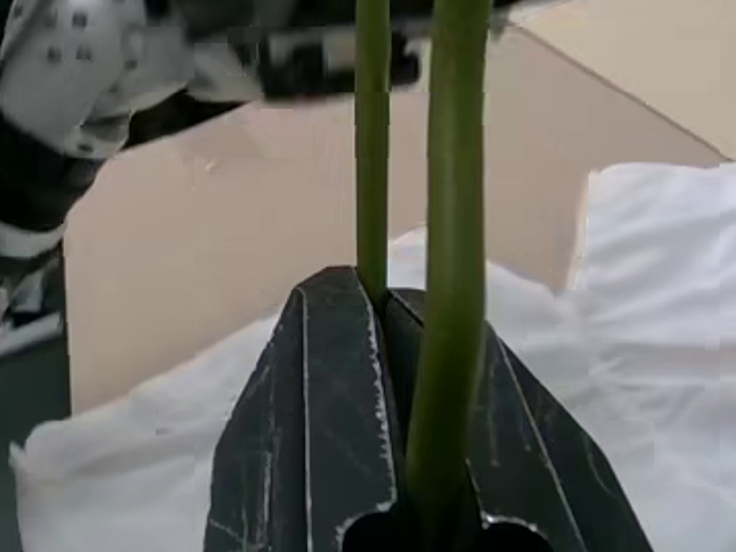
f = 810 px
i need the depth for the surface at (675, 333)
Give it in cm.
34 cm
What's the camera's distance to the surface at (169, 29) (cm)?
26 cm
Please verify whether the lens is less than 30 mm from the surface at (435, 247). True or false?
false
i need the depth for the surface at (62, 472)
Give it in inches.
15 in
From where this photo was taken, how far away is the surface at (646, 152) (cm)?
46 cm
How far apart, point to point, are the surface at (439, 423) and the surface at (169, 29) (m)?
0.23 m
